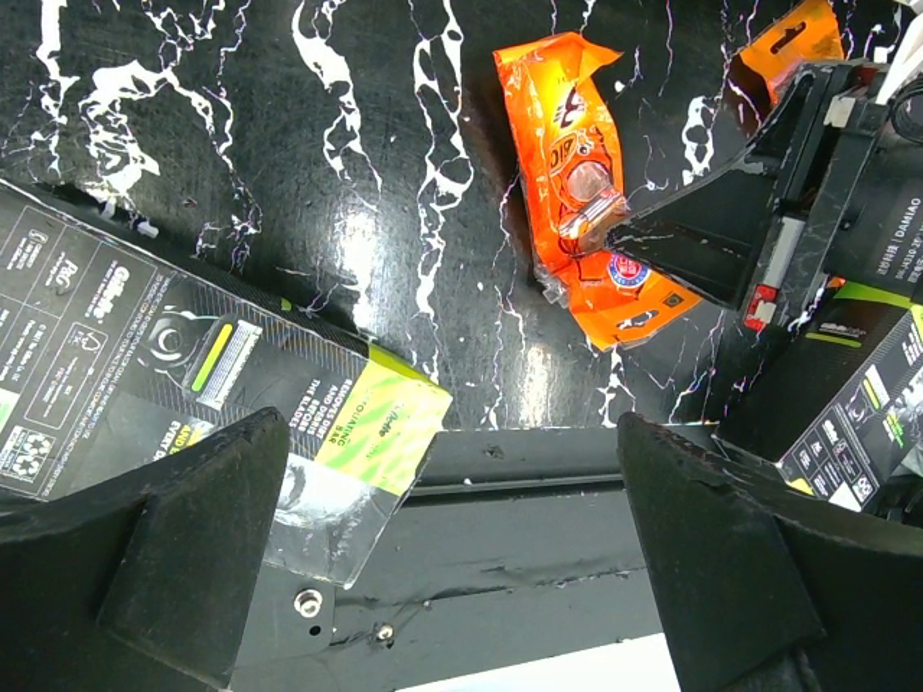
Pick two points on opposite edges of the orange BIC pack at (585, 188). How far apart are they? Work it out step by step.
True size ≈ 15.6 cm
Edge pixels: (538, 42), (636, 344)
Apparent size = sqrt((636 - 538)^2 + (344 - 42)^2) = 318 px
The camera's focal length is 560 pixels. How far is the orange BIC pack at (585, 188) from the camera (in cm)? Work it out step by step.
Distance = focal length * true size / apparent size = 560 * 15.6 / 318 = 27.5 cm
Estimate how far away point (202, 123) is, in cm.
23.4
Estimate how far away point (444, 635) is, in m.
0.336
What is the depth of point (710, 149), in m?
0.335
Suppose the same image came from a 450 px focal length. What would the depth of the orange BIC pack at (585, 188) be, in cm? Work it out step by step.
Distance = focal length * true size / apparent size = 450 * 15.6 / 318 = 22.1 cm
